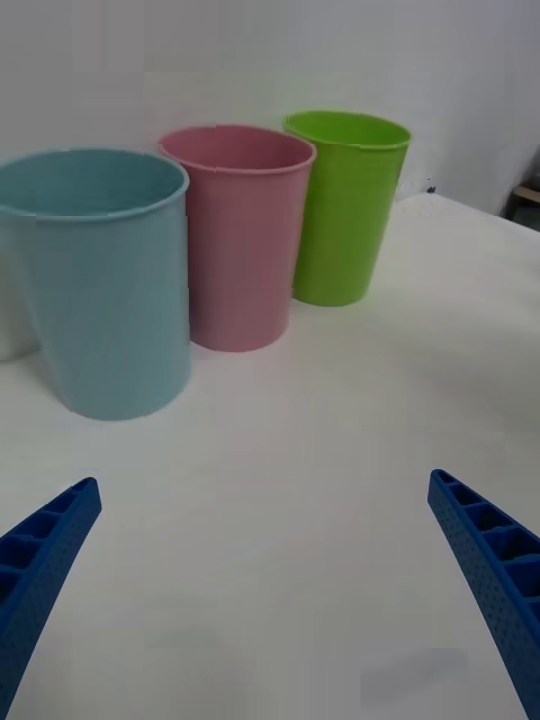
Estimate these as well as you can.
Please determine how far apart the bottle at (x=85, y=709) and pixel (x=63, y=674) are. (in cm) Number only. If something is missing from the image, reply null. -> null
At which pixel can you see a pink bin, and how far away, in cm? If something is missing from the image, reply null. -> (x=239, y=242), 44.9 centimetres
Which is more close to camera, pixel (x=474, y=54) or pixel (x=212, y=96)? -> pixel (x=212, y=96)
